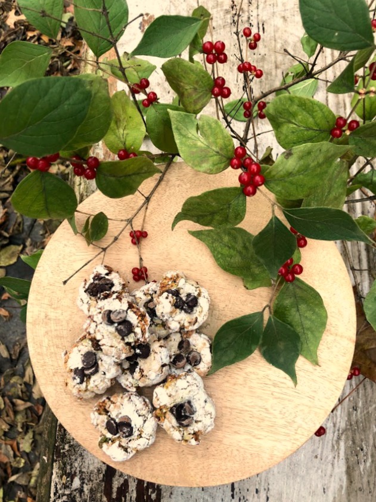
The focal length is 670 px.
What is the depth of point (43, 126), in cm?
45.1
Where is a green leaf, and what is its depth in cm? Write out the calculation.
Position in the image: (325, 224)
Edge pixels: (283, 213), (370, 241)
Size in pixels = √((370 - 283)² + (241 - 213)²) = 91 px
Physical size ≈ 6.9 cm
Depth = focal length · physical size / size in pixels = 670 · 6.9 / 91 = 50.8 cm
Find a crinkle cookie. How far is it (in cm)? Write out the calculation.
Position in the image: (184, 408)
Edge pixels: (173, 375), (196, 444)
Size in pixels = √((196 - 173)² + (444 - 375)²) = 73 px
Physical size ≈ 6.5 cm
Depth = focal length · physical size / size in pixels = 670 · 6.5 / 73 = 59.7 cm
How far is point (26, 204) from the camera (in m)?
0.54
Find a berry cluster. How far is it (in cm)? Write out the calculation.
Position in the image: (42, 162)
Edge pixels: (27, 165), (59, 157)
Size in pixels = √((59 - 27)² + (165 - 157)²) = 33 px
Physical size ≈ 2.6 cm
Depth = focal length · physical size / size in pixels = 670 · 2.6 / 33 = 52.8 cm
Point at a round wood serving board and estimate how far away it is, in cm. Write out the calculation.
Position in the image: (232, 389)
Edge pixels: (53, 236), (318, 425)
Size in pixels = √((318 - 53)² + (425 - 236)²) = 325 px
Physical size ≈ 31.1 cm
Depth = focal length · physical size / size in pixels = 670 · 31.1 / 325 = 64.1 cm
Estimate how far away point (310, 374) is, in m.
0.62
